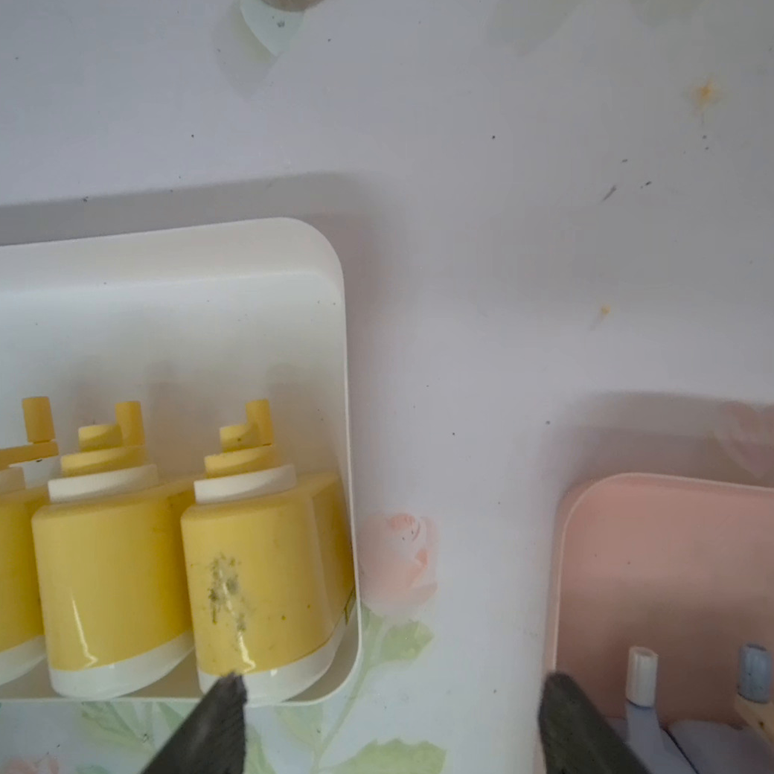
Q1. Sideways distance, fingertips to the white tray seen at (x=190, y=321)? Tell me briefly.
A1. Just about 10.4 centimetres to the left.

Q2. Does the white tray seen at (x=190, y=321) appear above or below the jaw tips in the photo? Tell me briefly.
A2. The white tray seen at (x=190, y=321) appears above the jaw tips in the photo.

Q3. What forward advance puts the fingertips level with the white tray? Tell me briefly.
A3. Approximately 17.8 centimetres.

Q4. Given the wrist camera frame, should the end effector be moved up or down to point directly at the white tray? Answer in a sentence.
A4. It's up.

